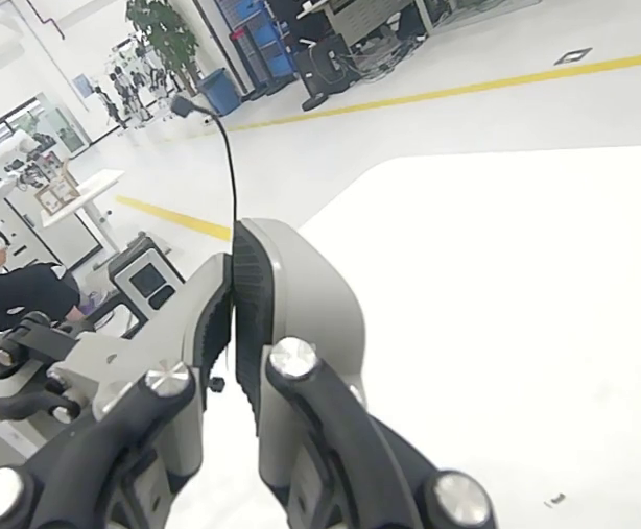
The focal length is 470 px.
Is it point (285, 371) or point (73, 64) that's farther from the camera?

point (73, 64)

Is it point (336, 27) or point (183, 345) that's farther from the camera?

point (336, 27)

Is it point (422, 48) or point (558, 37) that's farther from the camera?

point (422, 48)

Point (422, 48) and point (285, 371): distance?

~4.29 meters

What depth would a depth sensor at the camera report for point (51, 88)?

~5.37 meters

